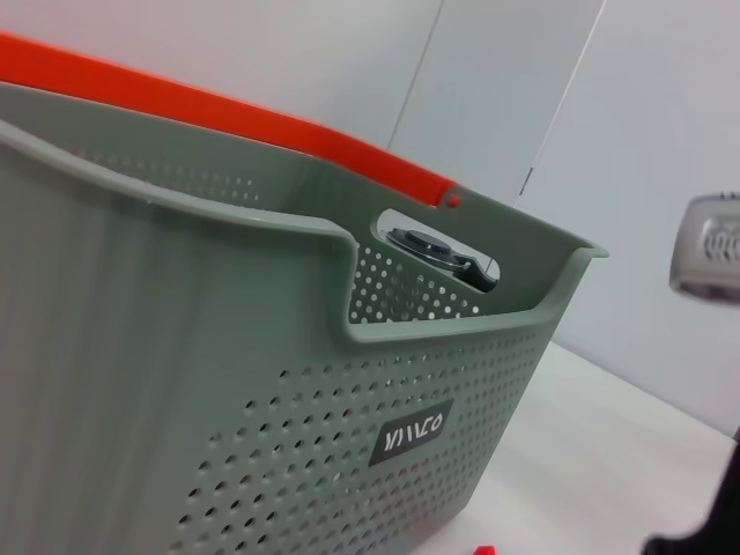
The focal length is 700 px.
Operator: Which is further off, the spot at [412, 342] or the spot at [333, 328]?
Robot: the spot at [412, 342]
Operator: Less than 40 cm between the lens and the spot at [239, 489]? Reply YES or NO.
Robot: YES
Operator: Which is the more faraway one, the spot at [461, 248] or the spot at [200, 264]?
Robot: the spot at [461, 248]
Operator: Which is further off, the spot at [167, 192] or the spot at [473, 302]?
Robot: the spot at [473, 302]
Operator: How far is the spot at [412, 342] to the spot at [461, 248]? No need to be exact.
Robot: 47 cm
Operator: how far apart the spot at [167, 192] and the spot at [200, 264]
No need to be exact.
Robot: 2 cm
